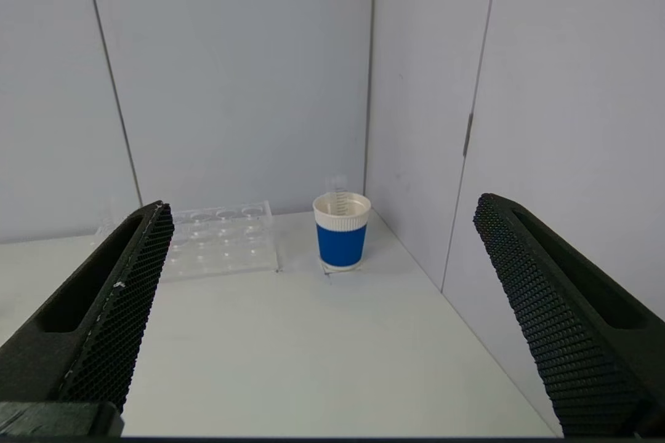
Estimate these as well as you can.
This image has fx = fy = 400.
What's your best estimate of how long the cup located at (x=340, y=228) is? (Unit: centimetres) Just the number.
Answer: 10.9
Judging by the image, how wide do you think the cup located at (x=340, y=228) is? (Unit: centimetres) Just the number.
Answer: 6.3
